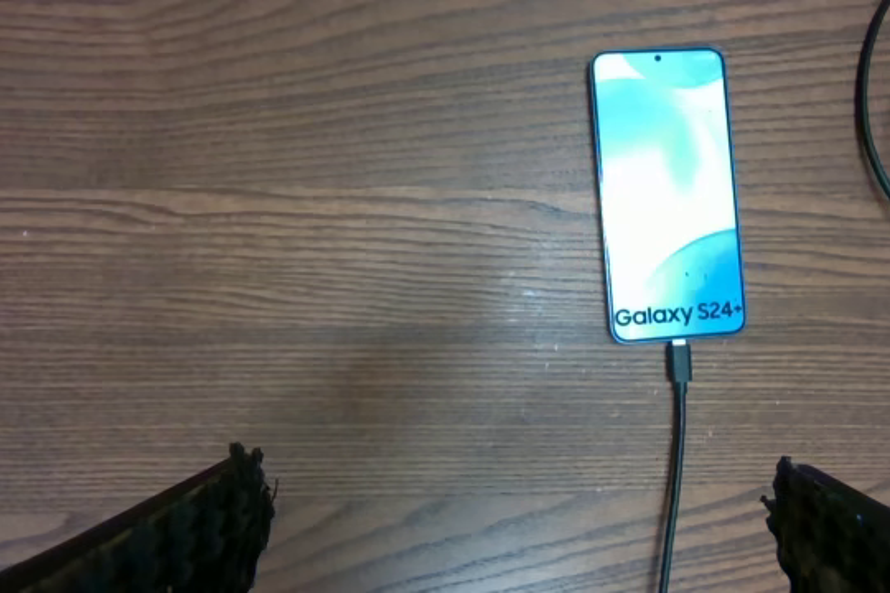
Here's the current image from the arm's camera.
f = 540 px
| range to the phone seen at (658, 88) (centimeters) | 29 |
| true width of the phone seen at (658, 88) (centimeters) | 7 |
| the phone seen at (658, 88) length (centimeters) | 16 |
